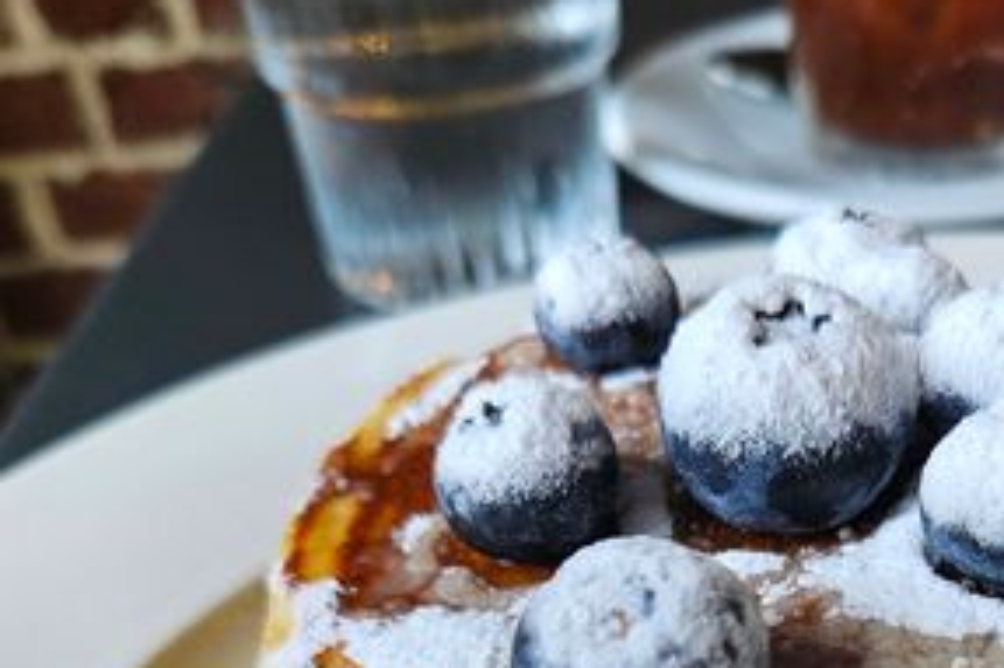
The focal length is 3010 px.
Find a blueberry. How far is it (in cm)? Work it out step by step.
Pixel: (785, 403)
Endpoints: (676, 330), (890, 477)
Apparent size = √((890 − 676)² + (477 − 330)²) = 260 px
Physical size ≈ 2.0 cm
Distance = focal length × physical size / apparent size = 3010 × 2.0 / 260 = 23.2 cm
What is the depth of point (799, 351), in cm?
22.6
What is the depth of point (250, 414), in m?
0.307
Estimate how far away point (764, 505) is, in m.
0.230
